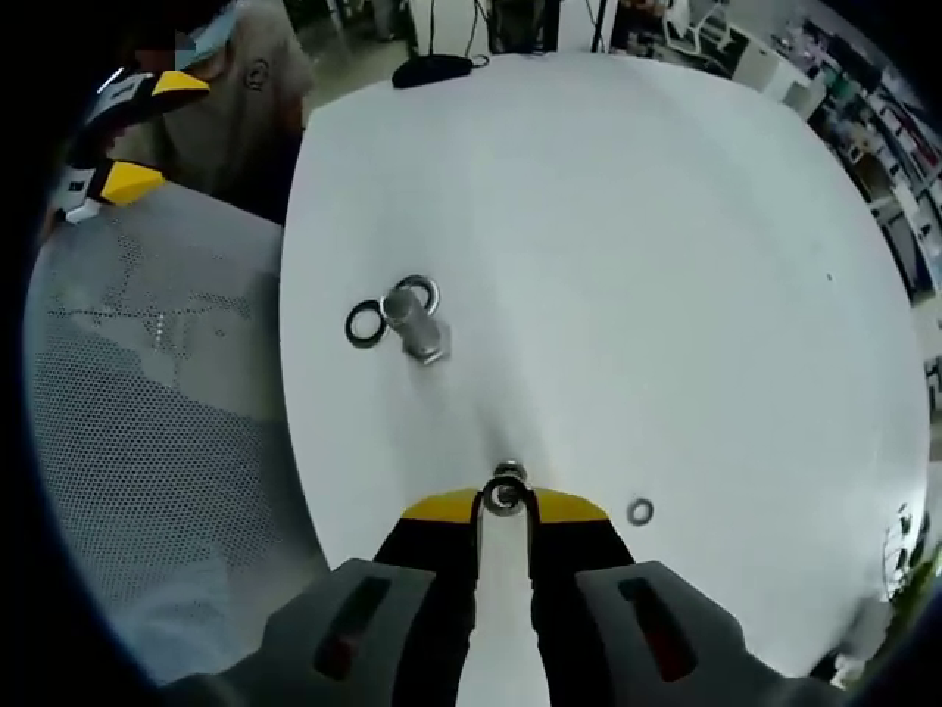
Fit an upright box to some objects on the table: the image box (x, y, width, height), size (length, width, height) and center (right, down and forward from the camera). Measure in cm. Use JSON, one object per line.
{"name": "silver metal bolt", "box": [380, 289, 70, 76], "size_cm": [2.9, 2.2, 6.9], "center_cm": [-2.7, -1.3, 17.5]}

